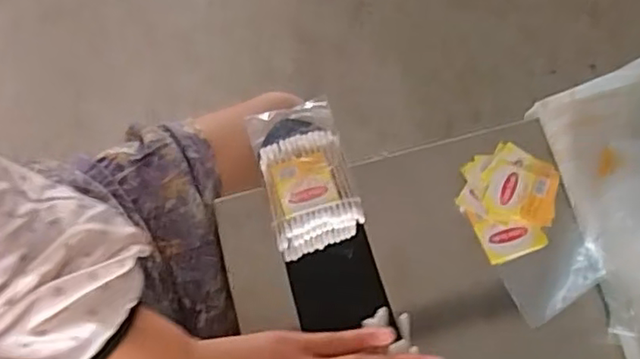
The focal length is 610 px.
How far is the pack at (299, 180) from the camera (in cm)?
44.3
